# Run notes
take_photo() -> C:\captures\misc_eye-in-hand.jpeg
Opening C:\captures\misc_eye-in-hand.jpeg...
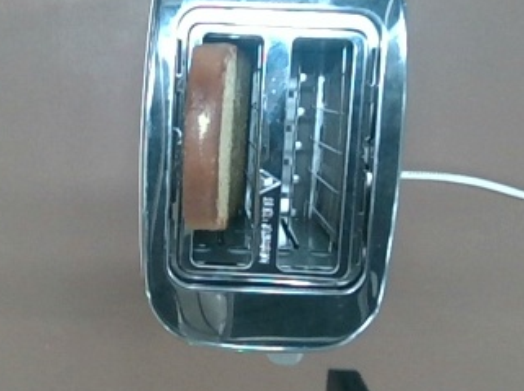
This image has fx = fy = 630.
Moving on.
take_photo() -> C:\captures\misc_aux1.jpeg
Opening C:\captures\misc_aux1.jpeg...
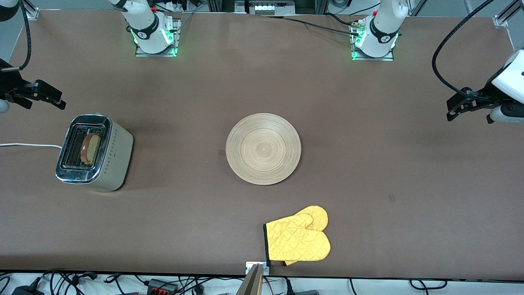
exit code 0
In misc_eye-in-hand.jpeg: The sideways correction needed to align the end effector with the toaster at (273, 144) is 0.063 m to the right.
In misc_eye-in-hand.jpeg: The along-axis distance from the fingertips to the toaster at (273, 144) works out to 0.215 m.
